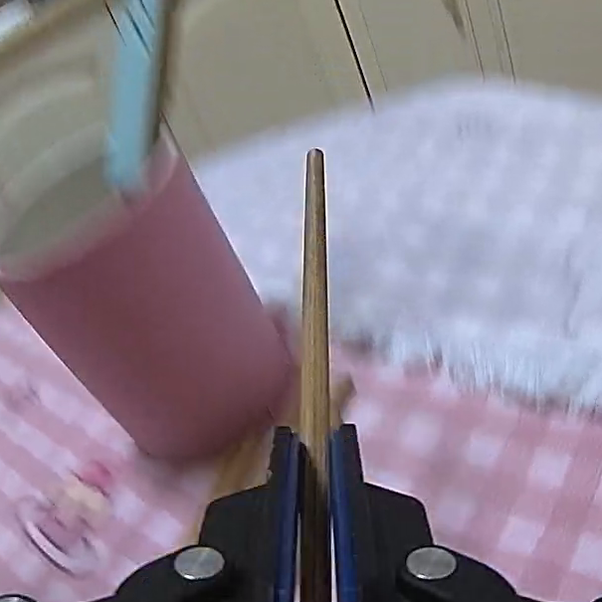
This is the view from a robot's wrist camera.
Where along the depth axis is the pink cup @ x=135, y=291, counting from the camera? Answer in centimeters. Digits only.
18.8
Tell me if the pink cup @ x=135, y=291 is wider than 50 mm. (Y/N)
Y
